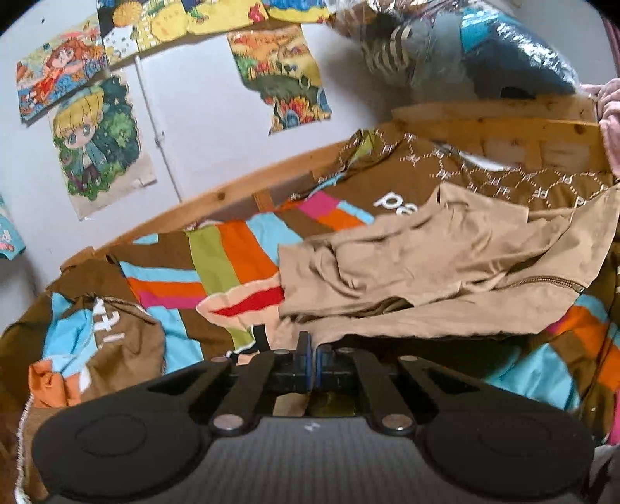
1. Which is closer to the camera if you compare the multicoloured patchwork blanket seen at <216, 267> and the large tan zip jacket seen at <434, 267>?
That would be the large tan zip jacket.
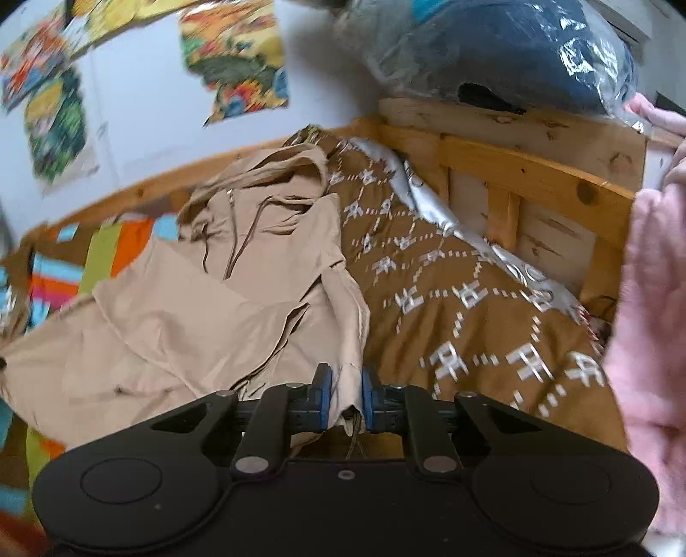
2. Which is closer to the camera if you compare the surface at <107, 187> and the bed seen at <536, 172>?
That would be the bed seen at <536, 172>.
